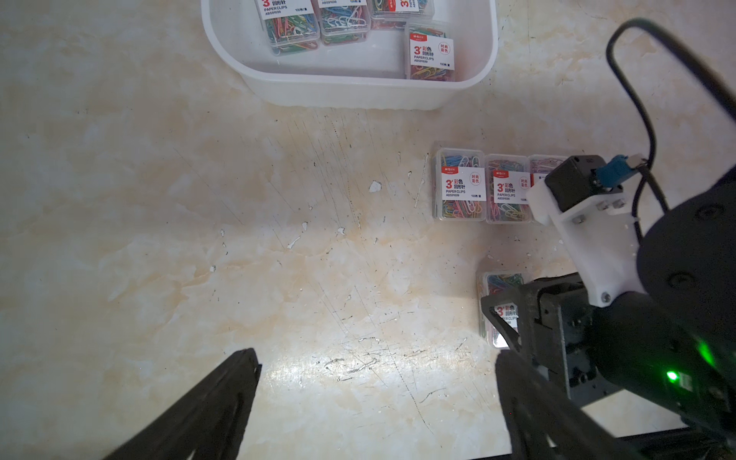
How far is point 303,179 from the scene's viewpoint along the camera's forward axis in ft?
0.83

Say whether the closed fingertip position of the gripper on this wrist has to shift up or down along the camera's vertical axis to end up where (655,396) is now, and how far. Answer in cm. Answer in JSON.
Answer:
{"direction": "down", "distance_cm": 3.5}

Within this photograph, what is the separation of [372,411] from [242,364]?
0.669 feet

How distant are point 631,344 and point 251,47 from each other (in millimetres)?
356

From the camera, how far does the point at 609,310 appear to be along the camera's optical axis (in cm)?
15.3

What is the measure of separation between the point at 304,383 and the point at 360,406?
57 millimetres

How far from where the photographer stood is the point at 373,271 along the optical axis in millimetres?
258

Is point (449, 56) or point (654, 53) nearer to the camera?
point (449, 56)

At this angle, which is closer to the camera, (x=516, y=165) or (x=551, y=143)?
(x=516, y=165)

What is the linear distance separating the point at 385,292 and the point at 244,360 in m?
0.18

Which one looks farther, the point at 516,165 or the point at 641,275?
the point at 516,165

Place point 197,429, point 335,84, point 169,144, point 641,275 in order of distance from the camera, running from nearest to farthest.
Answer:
1. point 197,429
2. point 641,275
3. point 335,84
4. point 169,144

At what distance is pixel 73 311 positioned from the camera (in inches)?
8.44

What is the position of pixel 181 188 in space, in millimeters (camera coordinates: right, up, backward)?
(-173, 29, -235)

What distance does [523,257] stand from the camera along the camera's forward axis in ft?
0.94

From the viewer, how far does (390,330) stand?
256 millimetres

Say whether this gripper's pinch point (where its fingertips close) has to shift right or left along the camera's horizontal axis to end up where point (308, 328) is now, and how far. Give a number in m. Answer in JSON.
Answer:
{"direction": "left", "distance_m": 0.059}

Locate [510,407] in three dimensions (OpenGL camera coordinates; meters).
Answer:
(0.047, -0.058, -0.086)

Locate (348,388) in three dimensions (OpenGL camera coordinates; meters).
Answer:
(-0.021, -0.149, -0.246)

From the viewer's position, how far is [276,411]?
23.4 centimetres

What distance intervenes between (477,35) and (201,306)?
0.35m

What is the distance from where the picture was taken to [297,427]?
23.6 centimetres

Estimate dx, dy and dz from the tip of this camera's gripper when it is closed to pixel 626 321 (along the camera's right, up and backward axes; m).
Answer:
(0.144, -0.002, -0.048)

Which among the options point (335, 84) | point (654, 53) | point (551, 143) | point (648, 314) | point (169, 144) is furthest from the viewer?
point (654, 53)

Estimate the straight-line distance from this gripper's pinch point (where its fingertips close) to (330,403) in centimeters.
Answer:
18.7

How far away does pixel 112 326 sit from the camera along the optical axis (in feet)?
0.72
